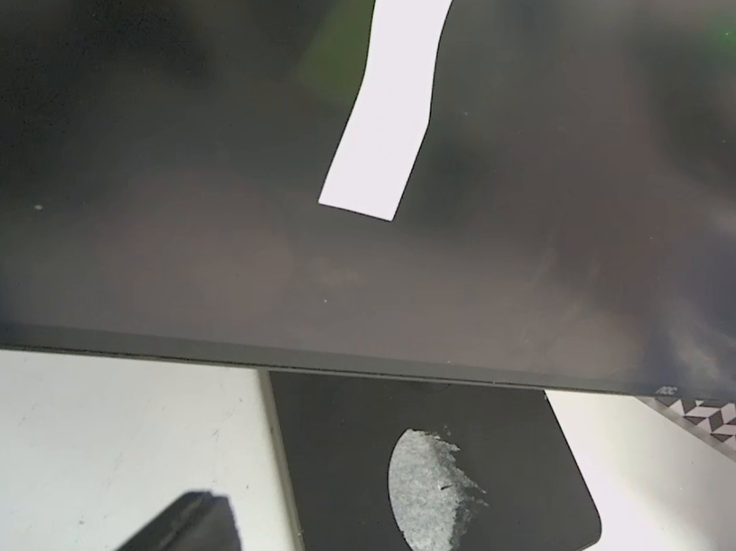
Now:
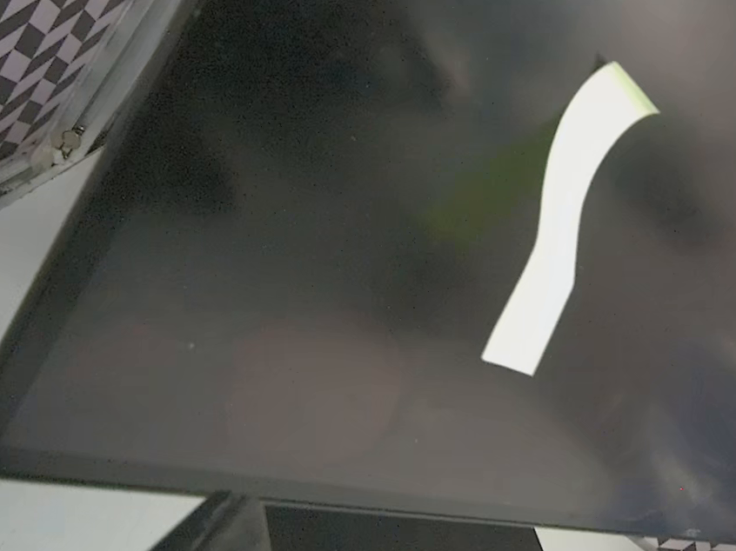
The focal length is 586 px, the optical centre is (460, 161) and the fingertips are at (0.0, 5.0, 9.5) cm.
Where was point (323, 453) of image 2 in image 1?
[230, 315]
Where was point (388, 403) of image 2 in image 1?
[284, 266]
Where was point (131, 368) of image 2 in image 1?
out of view
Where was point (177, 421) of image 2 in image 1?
[59, 284]
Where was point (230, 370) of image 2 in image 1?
[99, 235]
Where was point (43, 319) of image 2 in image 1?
out of view
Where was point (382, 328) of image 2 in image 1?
[255, 189]
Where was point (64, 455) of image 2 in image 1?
out of view
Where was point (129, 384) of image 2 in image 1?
out of view
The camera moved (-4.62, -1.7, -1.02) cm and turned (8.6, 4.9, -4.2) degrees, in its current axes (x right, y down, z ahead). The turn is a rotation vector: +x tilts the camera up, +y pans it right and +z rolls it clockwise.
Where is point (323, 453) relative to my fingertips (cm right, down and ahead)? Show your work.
In image 1: (230, 315)
Lens distortion: small
With the camera's turn undone = (230, 315) rotated by (-8.6, -4.9, 4.2) degrees = (141, 401)
Parallax in x = 141 - 323 = -182 px
Pixels from centre = 141 - 460 = -319 px
Depth = (focal length × move right - pixels from centre × move ahead) / parallax = (586 × (-4.62) - (-319) × (-1.02)) / (-182) = (-2707.32 - 325.38) / (-182) = -3032.7 / (-182) = 16.7 cm
Right of the camera ≈ -4.0 cm
Down from the camera ≈ 7.8 cm
From the fingertips = (right, down, depth) - fingertips = (-4.0, 7.8, 16.7) - (0.0, 5.0, 9.5) = (-4.0, 2.8, 7.2) cm
Between the fingers? no
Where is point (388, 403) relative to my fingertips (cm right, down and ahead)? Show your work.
In image 1: (284, 266)
Lens distortion: small
With the camera's turn undone = (284, 266) rotated by (-8.6, -4.9, 4.2) degrees = (208, 349)
Parallax in x = 208 - 388 = -180 px
Pixels from centre = 208 - 460 = -252 px
Depth = (focal length × move right - pixels from centre × move ahead) / parallax = (586 × (-4.62) - (-252) × (-1.02)) / (-180) = (-2707.32 - 257.04) / (-180) = -2964.36 / (-180) = 16.5 cm
Right of the camera ≈ -2.1 cm
Down from the camera ≈ 6.4 cm
From the fingertips = (right, down, depth) - fingertips = (-2.1, 6.4, 16.5) - (0.0, 5.0, 9.5) = (-2.1, 1.4, 7.0) cm
Between the fingers? no
